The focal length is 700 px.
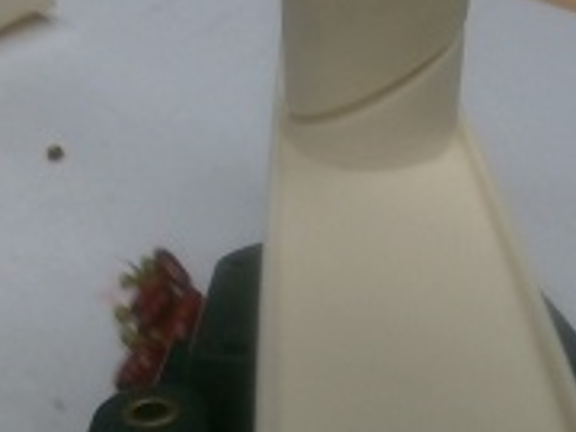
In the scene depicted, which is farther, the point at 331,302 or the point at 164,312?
the point at 164,312

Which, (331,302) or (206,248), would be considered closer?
(331,302)

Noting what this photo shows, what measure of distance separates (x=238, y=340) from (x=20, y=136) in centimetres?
18.3

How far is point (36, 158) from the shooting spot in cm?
23.5

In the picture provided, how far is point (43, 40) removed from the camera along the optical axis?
29.6 centimetres

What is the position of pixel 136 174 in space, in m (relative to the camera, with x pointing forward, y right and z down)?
(0.234, -0.050, -0.013)

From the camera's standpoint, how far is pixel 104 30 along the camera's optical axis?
1.013 feet

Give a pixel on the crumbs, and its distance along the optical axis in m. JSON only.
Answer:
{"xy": [158, 308], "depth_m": 0.186}

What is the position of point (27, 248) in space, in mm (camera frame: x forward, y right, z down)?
(202, -75, 10)

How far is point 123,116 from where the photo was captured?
0.850 ft

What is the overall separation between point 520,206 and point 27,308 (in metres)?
0.163

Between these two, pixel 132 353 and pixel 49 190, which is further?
pixel 49 190

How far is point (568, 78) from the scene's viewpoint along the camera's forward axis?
0.321 metres

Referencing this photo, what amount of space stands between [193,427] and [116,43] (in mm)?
256

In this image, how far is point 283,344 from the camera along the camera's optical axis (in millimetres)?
82

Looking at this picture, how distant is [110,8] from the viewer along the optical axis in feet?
1.068

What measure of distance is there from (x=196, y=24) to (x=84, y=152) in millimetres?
108

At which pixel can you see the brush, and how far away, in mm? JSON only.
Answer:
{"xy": [398, 379], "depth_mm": 77}

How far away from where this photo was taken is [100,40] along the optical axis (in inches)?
11.89
